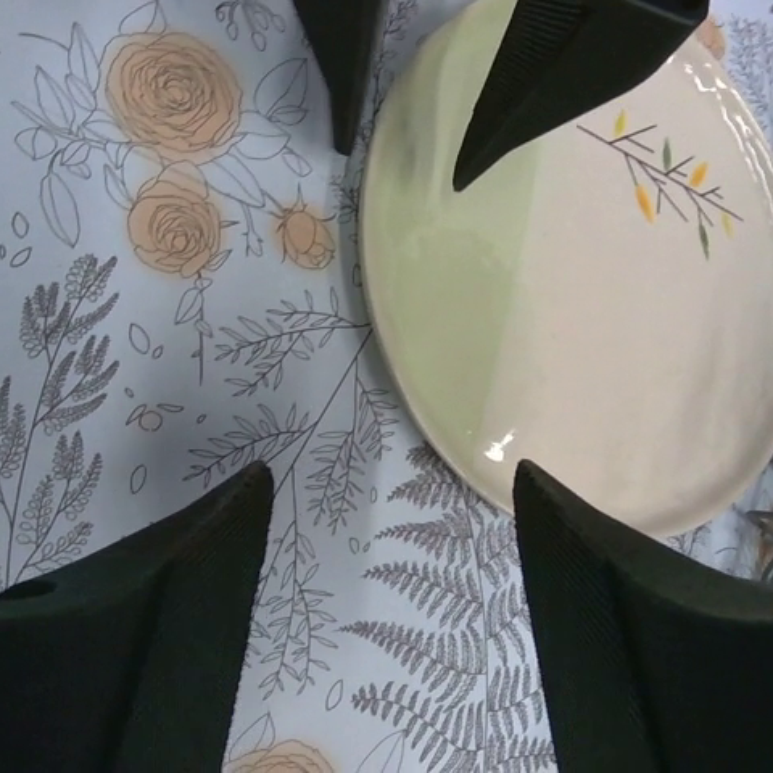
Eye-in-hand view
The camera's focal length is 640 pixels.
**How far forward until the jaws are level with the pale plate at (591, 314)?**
10 centimetres

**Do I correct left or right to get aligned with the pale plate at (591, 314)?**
Right

